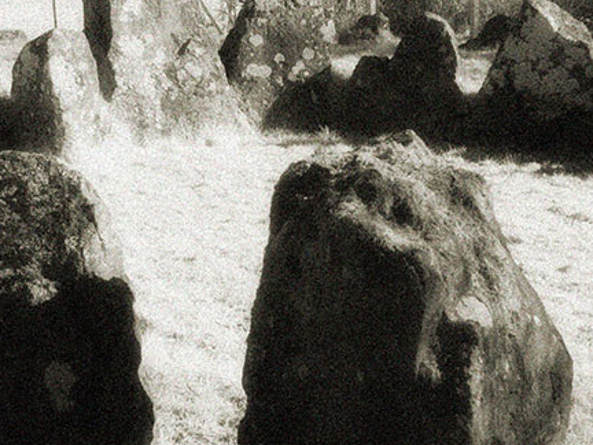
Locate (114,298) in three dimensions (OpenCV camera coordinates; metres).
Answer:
(-0.76, 0.32, 4.17)

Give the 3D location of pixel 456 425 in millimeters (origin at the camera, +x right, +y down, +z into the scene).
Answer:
(516, 654, 3237)

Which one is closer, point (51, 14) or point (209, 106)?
point (209, 106)

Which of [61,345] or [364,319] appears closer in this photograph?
[364,319]

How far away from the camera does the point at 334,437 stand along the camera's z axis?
11.5 ft

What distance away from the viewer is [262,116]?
46.5 ft

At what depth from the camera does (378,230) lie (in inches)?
131

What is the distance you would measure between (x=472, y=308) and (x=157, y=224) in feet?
21.8

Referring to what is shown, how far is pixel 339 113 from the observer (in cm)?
1412

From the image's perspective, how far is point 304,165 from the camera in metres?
3.73

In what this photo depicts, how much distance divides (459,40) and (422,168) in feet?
57.0

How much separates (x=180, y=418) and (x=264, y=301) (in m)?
2.18

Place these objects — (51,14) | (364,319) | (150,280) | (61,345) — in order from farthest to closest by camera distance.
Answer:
(51,14) → (150,280) → (61,345) → (364,319)

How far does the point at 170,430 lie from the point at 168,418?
18cm

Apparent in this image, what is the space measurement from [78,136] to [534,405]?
8910mm

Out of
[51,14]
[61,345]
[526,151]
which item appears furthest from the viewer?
[51,14]

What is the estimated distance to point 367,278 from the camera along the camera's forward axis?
10.9ft

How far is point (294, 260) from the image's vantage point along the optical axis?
11.6 ft

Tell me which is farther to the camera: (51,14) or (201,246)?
(51,14)

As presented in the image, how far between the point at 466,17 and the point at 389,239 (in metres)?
18.9

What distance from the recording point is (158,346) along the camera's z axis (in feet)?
21.8

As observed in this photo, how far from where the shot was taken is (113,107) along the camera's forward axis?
12.7 metres

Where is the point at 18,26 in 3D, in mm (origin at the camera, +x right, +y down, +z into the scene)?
(-7032, -4934, 25463)
